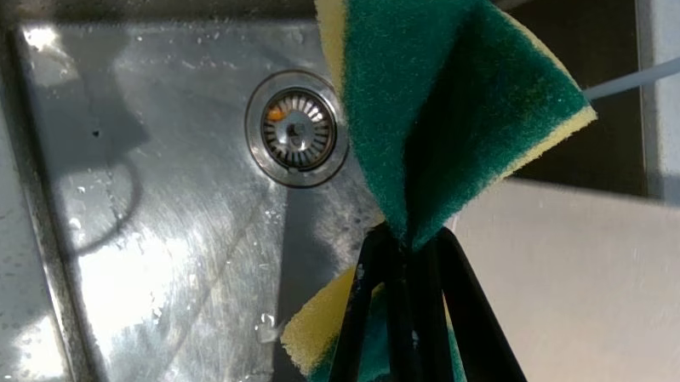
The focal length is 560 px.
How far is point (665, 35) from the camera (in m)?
0.469
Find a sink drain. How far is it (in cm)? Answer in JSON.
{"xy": [296, 130], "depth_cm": 53.1}
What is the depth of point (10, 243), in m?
0.251
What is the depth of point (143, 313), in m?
0.472
